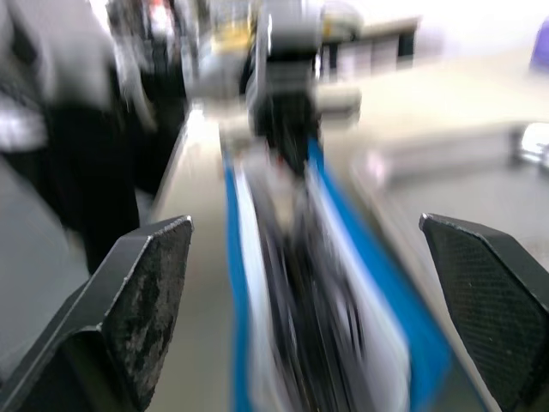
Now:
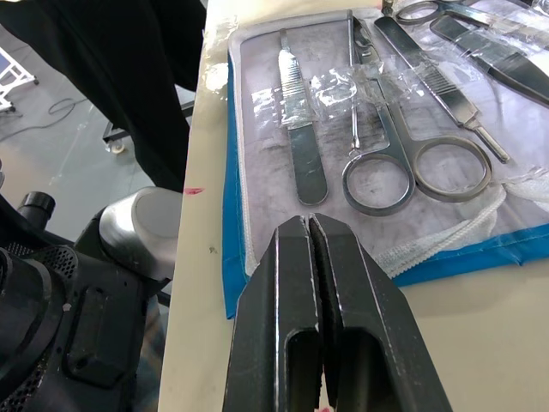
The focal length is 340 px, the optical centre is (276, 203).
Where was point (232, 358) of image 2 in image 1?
on the gripper
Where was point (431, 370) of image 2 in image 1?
on the gripper
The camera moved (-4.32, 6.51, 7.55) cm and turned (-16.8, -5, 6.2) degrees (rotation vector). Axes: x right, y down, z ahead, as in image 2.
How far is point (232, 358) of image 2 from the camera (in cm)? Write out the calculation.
Same point in image 1: it moves with the camera, so can't triangulate
Depth by eye ~ 5.6 cm
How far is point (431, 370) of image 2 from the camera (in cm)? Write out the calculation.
Same point in image 1: it moves with the camera, so can't triangulate
Depth by eye ~ 5.5 cm
